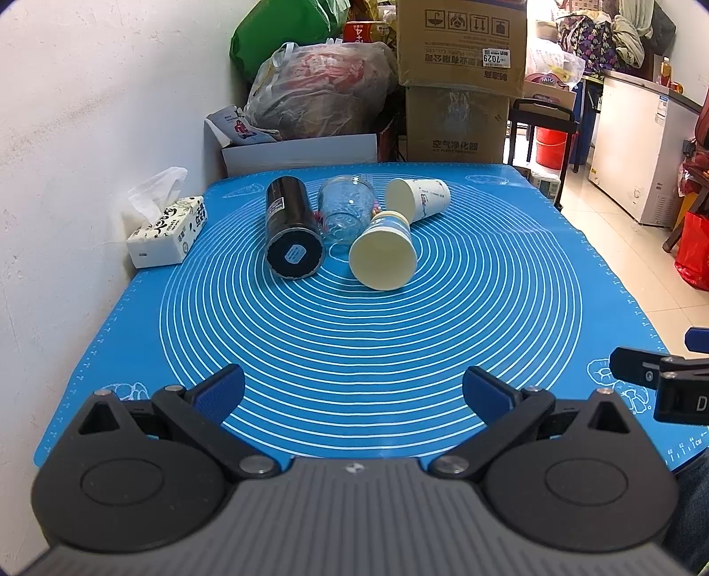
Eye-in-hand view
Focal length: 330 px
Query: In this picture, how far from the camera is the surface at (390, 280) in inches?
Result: ~13.7 in
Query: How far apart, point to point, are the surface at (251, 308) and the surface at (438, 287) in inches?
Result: ~8.1 in
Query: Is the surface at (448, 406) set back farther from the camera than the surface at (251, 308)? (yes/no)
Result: no
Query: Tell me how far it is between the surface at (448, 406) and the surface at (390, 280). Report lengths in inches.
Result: ~6.0 in
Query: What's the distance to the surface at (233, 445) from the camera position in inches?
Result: ~2.6 in
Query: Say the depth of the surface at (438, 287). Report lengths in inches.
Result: ~14.1 in
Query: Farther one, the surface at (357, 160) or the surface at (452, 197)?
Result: the surface at (357, 160)
